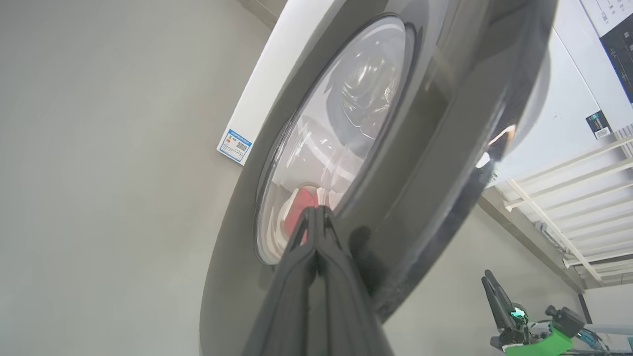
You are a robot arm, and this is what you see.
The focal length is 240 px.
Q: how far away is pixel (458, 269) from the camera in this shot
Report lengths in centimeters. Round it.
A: Roughly 121 centimeters.
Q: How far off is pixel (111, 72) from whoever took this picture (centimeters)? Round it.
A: Around 69 centimeters.
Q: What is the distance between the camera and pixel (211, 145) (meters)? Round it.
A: It's roughly 0.77 meters from the lens.
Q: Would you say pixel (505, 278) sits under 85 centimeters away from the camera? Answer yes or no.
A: No
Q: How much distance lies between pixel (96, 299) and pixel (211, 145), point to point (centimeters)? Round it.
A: Close to 47 centimeters.
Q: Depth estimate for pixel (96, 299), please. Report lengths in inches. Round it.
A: Around 18 inches.
